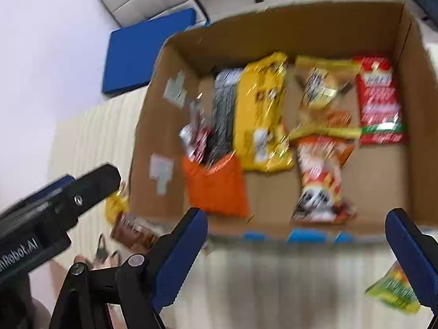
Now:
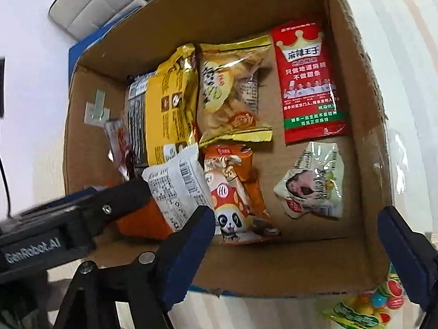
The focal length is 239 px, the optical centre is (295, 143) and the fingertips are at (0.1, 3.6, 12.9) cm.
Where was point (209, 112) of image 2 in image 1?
[313, 108]
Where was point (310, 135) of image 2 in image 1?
[379, 140]
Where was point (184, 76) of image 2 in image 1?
[281, 77]
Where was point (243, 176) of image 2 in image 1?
[341, 161]
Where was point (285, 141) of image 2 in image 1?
[360, 142]
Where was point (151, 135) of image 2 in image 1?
[242, 120]
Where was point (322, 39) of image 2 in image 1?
[392, 72]
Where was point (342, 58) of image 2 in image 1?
[409, 88]
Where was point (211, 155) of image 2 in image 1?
[308, 143]
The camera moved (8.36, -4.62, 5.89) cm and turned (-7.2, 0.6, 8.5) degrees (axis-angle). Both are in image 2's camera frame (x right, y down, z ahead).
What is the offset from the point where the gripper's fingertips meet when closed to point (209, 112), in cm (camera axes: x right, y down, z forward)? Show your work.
In image 1: (313, 108)
Lens distortion: small
Without the rotation = (313, 108) rotated by (7.2, -0.6, -8.5) degrees = (303, 75)
Disparity in x = 303 - 209 = 94 px
Pixels from centre = 303 - 295 = 8 px
Depth = (focal length * move right - pixels from centre * move ahead) / disparity = (239 * 8.36 - 8 * 5.89) / 94 = (1998.04 - 47.12) / 94 = 1950.92 / 94 = 20.8 cm
Right of the camera: about -7.9 cm
Down from the camera: about -2.9 cm
Offset = (right, down, depth) - fingertips = (-7.9, -2.9, 20.8) - (0.1, 3.6, 12.9) = (-8.0, -6.5, 7.9) cm
Between the fingers? no
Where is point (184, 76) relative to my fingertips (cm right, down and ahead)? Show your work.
In image 1: (281, 77)
Lens distortion: too large to triangulate
Depth: about 23.4 cm
Right of the camera: about -12.2 cm
Down from the camera: about -7.3 cm
Offset = (right, down, depth) - fingertips = (-12.2, -7.3, 23.4) - (0.1, 3.6, 12.9) = (-12.3, -10.9, 10.5) cm
Between the fingers? no
